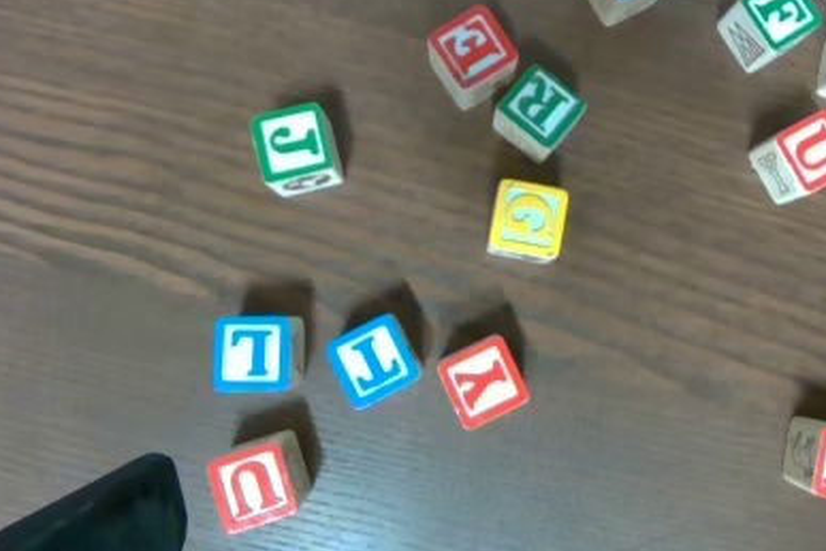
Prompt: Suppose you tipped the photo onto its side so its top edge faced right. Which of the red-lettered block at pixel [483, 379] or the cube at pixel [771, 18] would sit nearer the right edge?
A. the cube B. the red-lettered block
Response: A

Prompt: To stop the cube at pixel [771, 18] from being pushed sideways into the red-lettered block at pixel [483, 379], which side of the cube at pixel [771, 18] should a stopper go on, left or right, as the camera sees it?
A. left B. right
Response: A

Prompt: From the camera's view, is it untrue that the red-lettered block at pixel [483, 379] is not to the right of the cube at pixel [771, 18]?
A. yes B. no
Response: B

